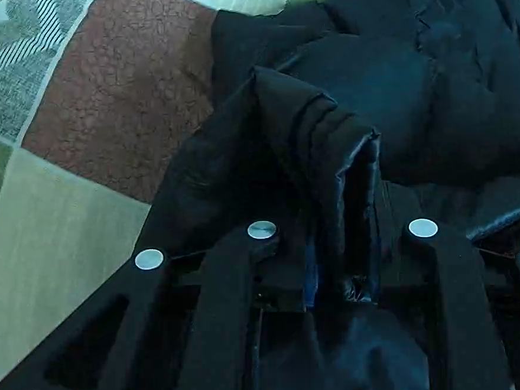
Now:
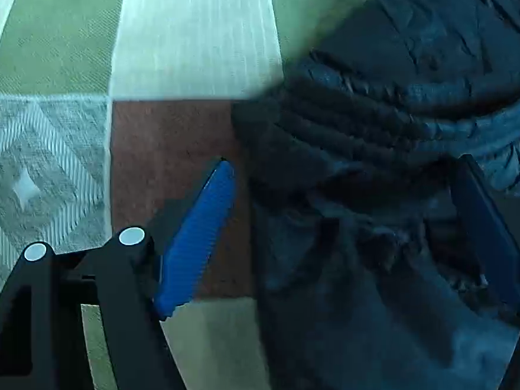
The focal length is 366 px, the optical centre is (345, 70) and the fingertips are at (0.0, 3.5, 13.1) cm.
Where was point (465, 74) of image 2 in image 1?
[467, 77]
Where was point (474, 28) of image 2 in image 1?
[491, 45]
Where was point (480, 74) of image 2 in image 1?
[482, 86]
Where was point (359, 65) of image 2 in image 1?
[359, 24]
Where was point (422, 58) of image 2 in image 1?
[426, 44]
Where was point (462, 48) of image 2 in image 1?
[472, 57]
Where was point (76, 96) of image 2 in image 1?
out of view
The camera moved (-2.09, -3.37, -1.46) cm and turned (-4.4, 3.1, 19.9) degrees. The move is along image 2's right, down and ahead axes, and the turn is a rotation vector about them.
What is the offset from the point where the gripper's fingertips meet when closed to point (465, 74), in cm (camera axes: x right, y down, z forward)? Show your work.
Match in image 1: (467, 77)
Lens distortion: small
Corrected for the turn = (467, 77) rotated by (4.4, -3.1, -19.9) degrees = (437, 11)
Parallax in y = 11 - 74 = -63 px
Pixels from centre = 11 - 70 = -59 px
Depth = (focal length * move down - pixels from centre * move ahead) / parallax = (366 * (-3.37) - (-59) * (-1.46)) / (-63) = (-1233.42 - 86.14) / (-63) = -1319.56 / (-63) = 20.9 cm
Right of the camera ~ 7.2 cm
Down from the camera ~ 0.2 cm
From the fingertips = (right, down, depth) - fingertips = (7.2, 0.2, 20.9) - (0.0, 3.5, 13.1) = (7.2, -3.3, 7.8) cm
Between the fingers? no
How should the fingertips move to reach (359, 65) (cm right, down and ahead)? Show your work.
Match in image 1: (359, 24)
Lens distortion: small
Corrected for the turn = (359, 24) rotated by (4.4, -3.1, -19.9) degrees = (318, -3)
Parallax in y = -3 - 65 = -68 px
Pixels from centre = -3 - 70 = -73 px
Depth = (focal length * move down - pixels from centre * move ahead) / parallax = (366 * (-3.37) - (-73) * (-1.46)) / (-68) = (-1233.42 - 106.58) / (-68) = -1340 / (-68) = 19.7 cm
Right of the camera = (x - centre x) * depth / focal length = (359 - 345) * 19.7 / 366 = 0.8 cm
Down from the camera = (y - centre y) * depth / focal length = (65 - 70) * 19.7 / 366 = -0.3 cm
From the fingertips = (right, down, depth) - fingertips = (0.8, -0.3, 19.7) - (0.0, 3.5, 13.1) = (0.8, -3.8, 6.6) cm
Between the fingers? no
